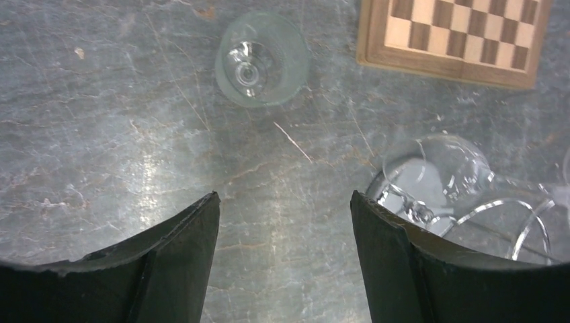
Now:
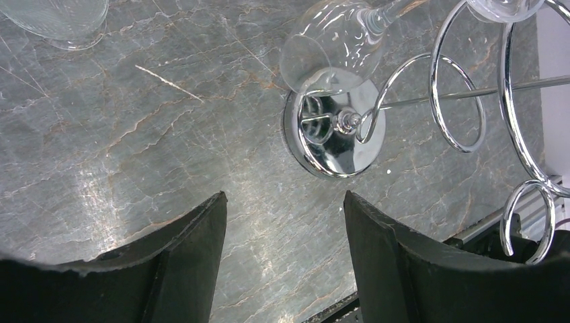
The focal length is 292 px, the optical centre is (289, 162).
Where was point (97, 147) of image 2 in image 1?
[225, 176]
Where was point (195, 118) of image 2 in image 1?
[300, 173]
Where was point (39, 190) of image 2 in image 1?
[178, 195]
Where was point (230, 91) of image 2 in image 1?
[334, 159]
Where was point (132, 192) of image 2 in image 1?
[236, 216]
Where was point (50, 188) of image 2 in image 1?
[185, 196]
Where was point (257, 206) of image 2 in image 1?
[319, 255]
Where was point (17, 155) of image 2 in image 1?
[175, 166]
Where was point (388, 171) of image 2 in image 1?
hidden
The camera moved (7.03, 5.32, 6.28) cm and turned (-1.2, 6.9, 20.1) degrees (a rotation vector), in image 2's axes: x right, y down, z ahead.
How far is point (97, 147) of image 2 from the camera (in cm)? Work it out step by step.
In image 1: (225, 176)
Lens distortion: small
Corrected for the turn = (225, 176) rotated by (1.2, -6.9, -20.1) degrees = (196, 198)
Parallax in x = 196 − 97 = 99 px
Pixels from centre = 196 − 289 = -93 px
Depth = (focal length × move right − pixels from centre × move ahead) / parallax = (292 × 7.03 − (-93) × 6.28) / 99 = (2052.76 − (-584.04)) / 99 = 2636.8 / 99 = 26.6 cm
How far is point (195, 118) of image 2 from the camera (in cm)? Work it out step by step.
In image 1: (300, 173)
Lens distortion: small
Corrected for the turn = (300, 173) rotated by (1.2, -6.9, -20.1) degrees = (268, 169)
Parallax in x = 268 − 195 = 73 px
Pixels from centre = 268 − 289 = -21 px
Depth = (focal length × move right − pixels from centre × move ahead) / parallax = (292 × 7.03 − (-21) × 6.28) / 73 = (2052.76 − (-131.88)) / 73 = 2184.64 / 73 = 29.9 cm
